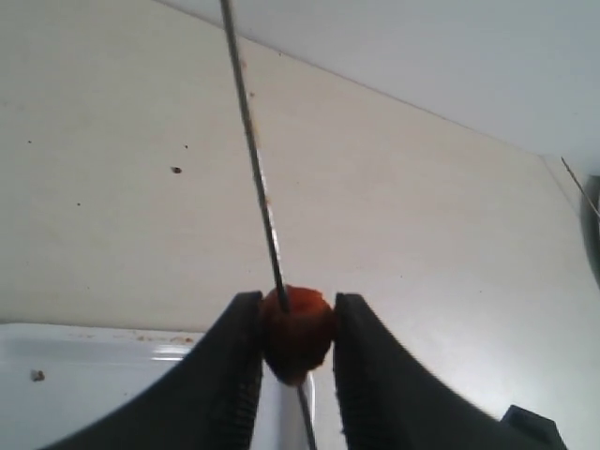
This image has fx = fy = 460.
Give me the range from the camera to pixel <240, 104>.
0.313 meters
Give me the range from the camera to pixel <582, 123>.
0.500 meters
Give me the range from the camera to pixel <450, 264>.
0.420 meters
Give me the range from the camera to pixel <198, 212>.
0.280 meters
